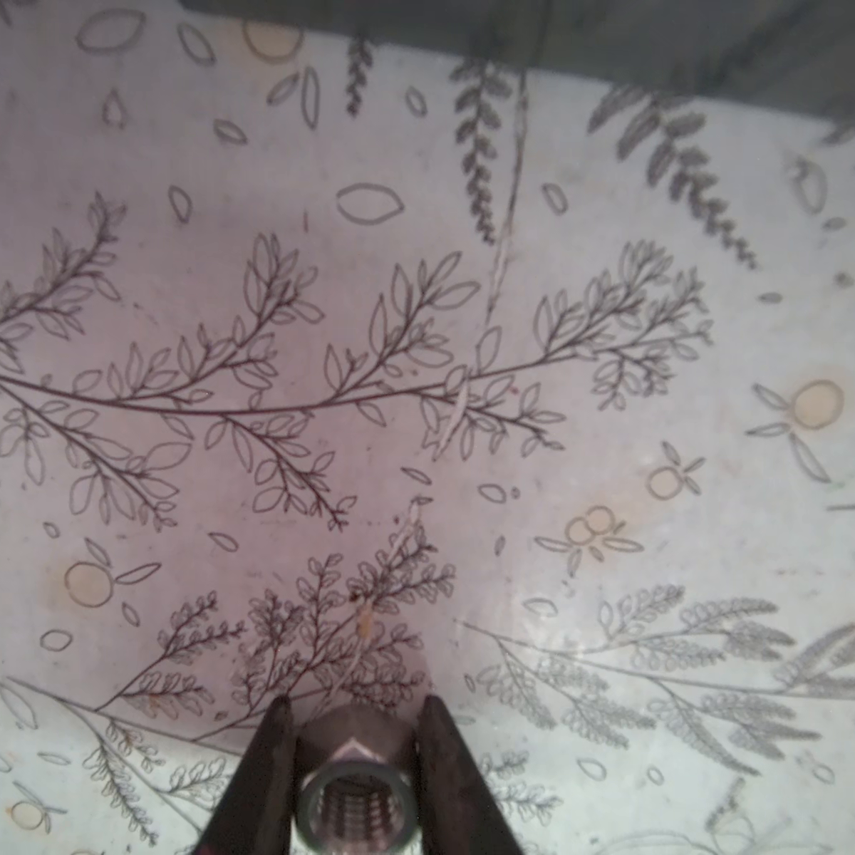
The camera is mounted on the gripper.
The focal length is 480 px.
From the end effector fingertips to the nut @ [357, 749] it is 7 millimeters.
